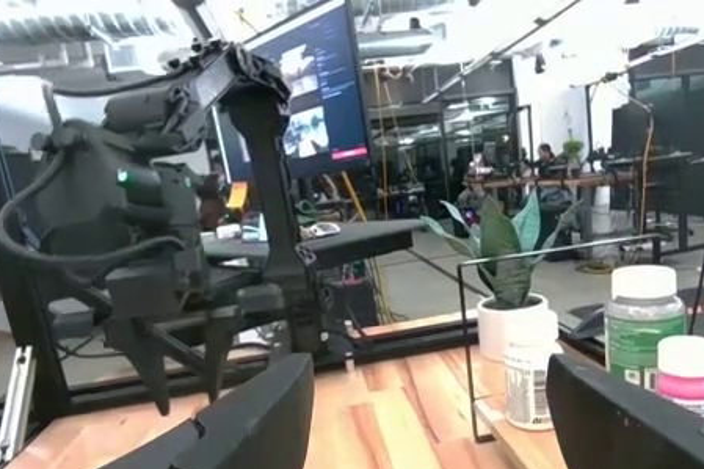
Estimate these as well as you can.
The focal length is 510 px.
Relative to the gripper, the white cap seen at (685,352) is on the right.
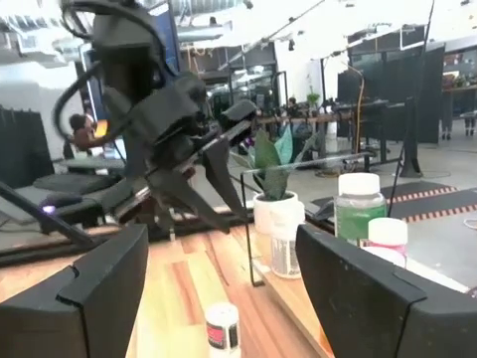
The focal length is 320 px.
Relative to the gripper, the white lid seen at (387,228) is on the right.
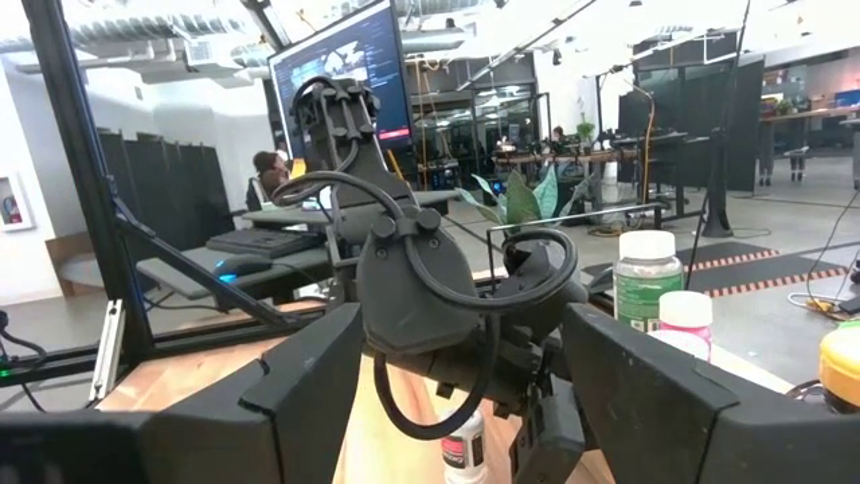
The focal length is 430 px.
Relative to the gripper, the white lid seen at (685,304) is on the right.
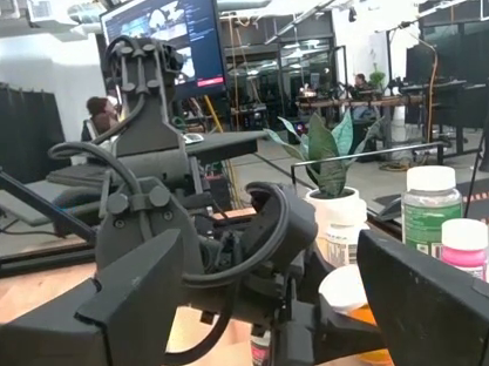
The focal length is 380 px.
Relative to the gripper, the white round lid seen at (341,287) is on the right.
